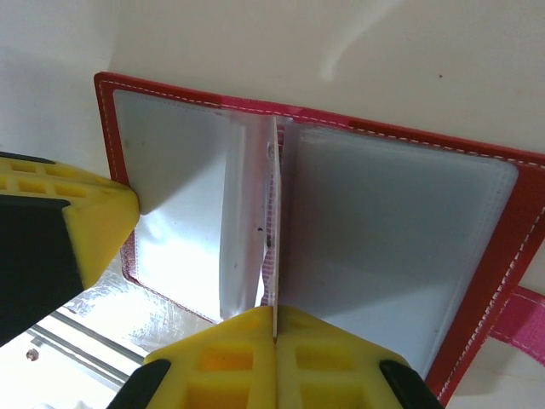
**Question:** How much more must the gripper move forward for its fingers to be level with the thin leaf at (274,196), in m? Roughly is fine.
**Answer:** 0.03 m

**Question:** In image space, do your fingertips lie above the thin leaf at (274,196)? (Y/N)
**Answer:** N

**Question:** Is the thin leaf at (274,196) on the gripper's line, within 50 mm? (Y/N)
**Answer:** Y

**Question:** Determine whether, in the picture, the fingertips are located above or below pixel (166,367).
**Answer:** above

